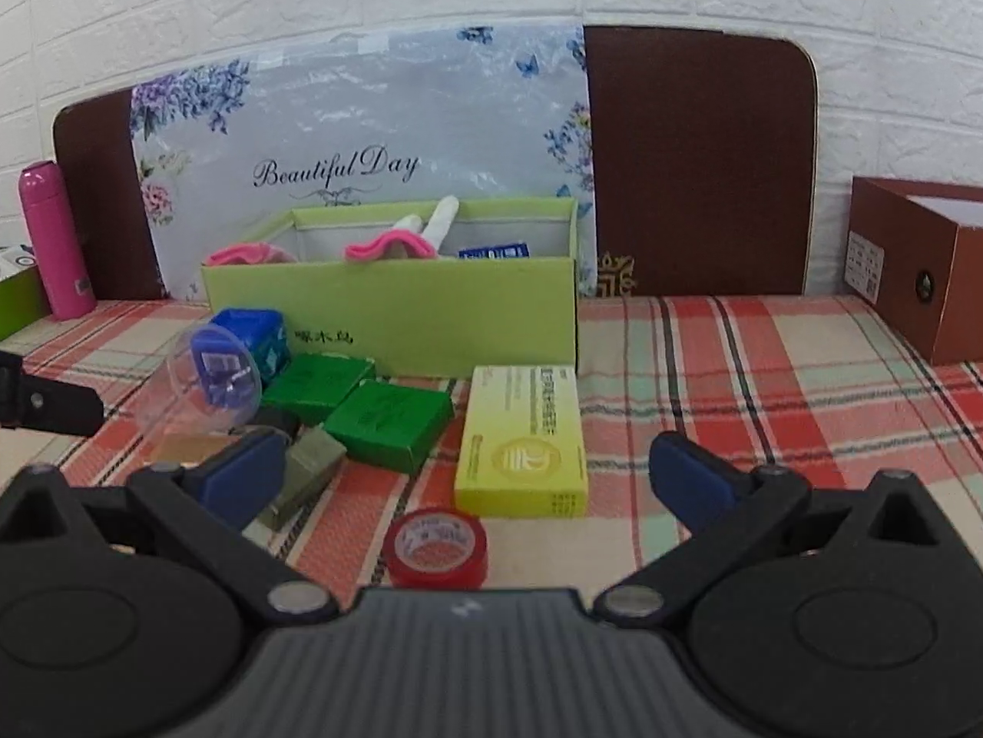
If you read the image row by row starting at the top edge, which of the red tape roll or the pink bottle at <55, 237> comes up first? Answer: the pink bottle
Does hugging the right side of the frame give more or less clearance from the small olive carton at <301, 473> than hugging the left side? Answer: more
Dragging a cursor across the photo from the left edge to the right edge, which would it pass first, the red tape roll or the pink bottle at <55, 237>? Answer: the pink bottle
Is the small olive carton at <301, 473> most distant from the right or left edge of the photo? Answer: right
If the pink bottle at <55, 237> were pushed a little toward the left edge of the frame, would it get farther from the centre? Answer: yes
